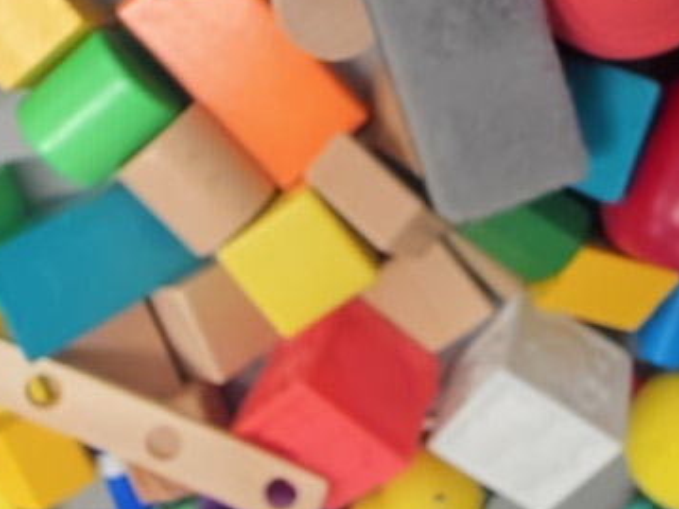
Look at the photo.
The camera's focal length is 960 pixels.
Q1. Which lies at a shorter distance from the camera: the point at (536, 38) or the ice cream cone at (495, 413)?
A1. Not in this picture.

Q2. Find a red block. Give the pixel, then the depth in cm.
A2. (343, 398), 35.7 centimetres

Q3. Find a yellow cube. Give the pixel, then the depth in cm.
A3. (297, 258), 36.2 centimetres

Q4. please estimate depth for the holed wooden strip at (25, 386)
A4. 37.5 centimetres.

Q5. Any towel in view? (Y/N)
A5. N.

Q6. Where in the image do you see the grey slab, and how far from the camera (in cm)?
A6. (451, 0), 29.6 centimetres

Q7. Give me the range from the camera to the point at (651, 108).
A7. 31.8 centimetres.

